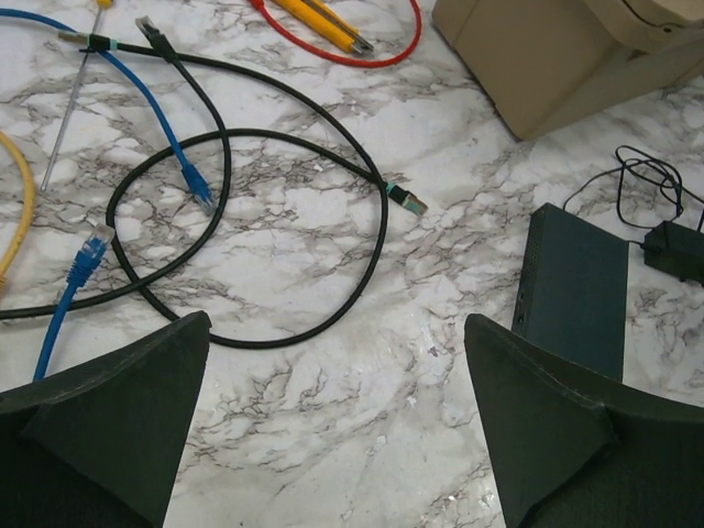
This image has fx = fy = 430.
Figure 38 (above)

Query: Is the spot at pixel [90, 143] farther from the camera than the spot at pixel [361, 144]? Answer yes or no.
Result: no
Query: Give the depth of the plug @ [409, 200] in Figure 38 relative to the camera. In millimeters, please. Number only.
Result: 403
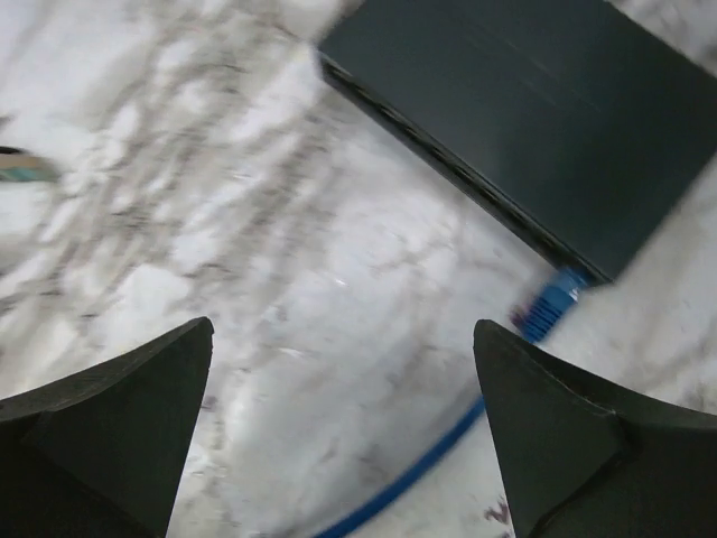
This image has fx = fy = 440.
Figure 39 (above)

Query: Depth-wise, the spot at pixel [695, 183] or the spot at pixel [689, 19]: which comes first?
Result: spot at pixel [695, 183]
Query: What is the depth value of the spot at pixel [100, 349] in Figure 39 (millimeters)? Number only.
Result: 189
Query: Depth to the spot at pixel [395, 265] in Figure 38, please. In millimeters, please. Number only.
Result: 387
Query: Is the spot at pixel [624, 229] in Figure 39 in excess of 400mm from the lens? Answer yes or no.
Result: no
